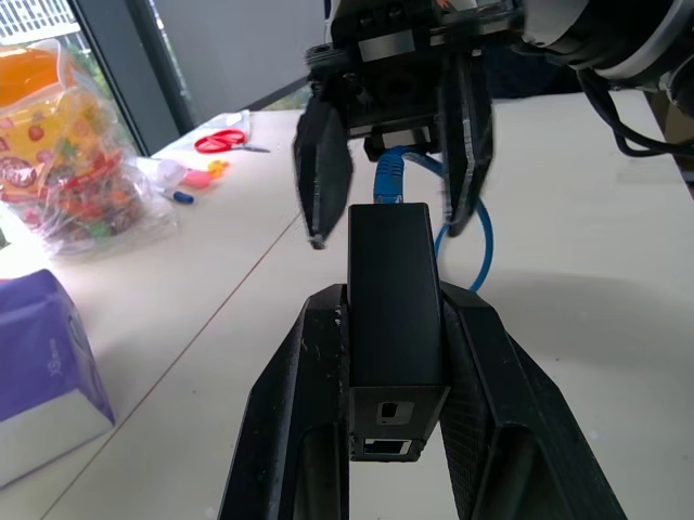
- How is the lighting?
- Bright daylight
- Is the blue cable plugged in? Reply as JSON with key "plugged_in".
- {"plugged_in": true}
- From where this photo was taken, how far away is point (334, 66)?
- about 15.2cm
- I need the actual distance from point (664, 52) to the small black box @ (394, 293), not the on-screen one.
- about 21.6cm
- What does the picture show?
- A black gripper holds a small black device with a blue cable plugged into it, above a white table with a bag of colourful items, red scissors and a purple and white package, while a second gripper reaches in from above.
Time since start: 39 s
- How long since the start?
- It has been 39 seconds since the start.
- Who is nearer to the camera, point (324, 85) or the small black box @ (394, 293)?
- the small black box @ (394, 293)
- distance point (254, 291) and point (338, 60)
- about 26.3cm
